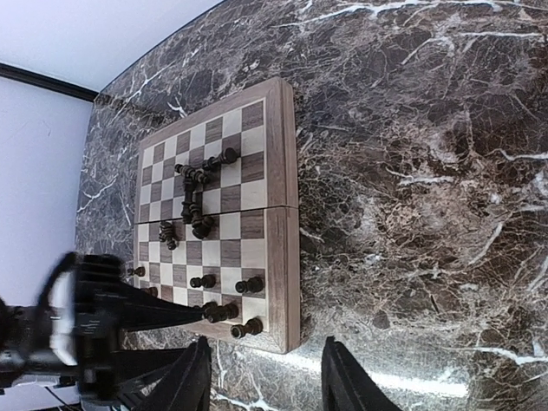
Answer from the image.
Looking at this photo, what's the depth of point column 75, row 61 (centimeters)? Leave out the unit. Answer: 60.0
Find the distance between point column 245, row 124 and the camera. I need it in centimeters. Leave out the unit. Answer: 31.9
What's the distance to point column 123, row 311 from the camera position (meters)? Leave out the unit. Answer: 0.190
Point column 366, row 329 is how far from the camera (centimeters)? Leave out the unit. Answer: 24.1
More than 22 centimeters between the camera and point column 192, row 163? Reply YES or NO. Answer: YES.
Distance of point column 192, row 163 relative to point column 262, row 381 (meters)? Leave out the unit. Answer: 0.277
